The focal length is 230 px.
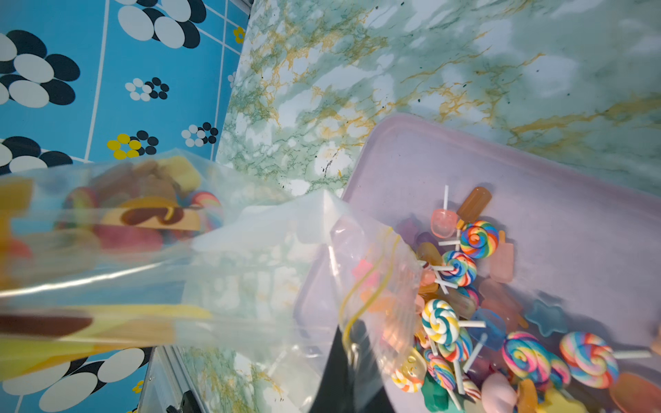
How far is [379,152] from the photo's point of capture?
24.9 centimetres

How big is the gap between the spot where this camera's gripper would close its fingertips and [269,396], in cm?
31.2

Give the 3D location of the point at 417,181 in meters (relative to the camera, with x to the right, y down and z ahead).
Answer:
(0.070, -0.018, 0.220)

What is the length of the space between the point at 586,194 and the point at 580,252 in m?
0.036

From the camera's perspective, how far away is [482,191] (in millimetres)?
184

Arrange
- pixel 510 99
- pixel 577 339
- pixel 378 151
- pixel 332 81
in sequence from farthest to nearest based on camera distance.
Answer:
pixel 332 81
pixel 378 151
pixel 510 99
pixel 577 339

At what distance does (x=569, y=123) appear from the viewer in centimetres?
16.3

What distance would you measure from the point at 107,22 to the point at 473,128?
57.4cm

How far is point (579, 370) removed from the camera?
138 millimetres

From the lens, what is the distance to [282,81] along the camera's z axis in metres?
0.373

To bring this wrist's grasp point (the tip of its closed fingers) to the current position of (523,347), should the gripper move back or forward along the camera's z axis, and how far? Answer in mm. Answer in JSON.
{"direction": "forward", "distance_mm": 50}

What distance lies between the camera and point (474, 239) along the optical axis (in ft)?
0.582

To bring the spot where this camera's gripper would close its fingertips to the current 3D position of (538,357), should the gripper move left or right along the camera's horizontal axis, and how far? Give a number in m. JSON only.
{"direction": "right", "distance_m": 0.117}

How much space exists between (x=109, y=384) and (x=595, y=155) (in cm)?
90.8

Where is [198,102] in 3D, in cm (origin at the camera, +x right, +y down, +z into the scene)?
(-31.6, -20.4, 50.2)

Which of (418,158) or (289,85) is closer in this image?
(418,158)

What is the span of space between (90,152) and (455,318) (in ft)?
1.968

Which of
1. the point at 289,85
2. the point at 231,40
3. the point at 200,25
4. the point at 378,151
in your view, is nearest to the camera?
the point at 378,151

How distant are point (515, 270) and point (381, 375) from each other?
0.154 metres

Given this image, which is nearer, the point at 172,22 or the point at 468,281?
the point at 468,281

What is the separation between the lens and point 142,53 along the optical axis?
41.8 cm

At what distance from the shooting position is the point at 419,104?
23.1cm

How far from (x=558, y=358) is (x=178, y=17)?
0.681 meters

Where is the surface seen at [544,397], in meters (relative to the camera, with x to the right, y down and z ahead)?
(0.122, 0.111, 0.140)

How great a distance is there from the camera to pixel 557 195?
160mm

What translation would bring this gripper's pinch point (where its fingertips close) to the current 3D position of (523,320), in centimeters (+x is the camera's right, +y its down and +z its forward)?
(12.6, 2.7, 6.7)

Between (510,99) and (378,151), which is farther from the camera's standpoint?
(378,151)
